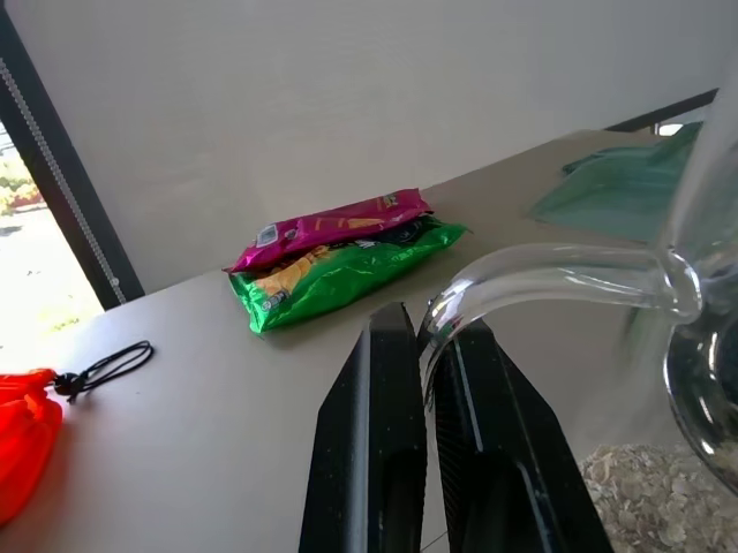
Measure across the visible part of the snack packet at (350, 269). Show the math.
Real size ≈ 19.9 cm
Edge pixels: (243, 303), (459, 236)
Apparent size = sqrt((459 - 243)^2 + (303 - 236)^2) = 226 px
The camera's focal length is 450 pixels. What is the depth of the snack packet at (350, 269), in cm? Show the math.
Distance = focal length * real size / apparent size = 450 * 19.9 / 226 = 39.6 cm
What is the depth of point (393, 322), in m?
0.08
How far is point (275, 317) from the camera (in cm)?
35.3
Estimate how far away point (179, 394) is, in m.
0.31
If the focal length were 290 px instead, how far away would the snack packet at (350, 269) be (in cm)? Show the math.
Distance = focal length * real size / apparent size = 290 * 19.9 / 226 = 25.5 cm
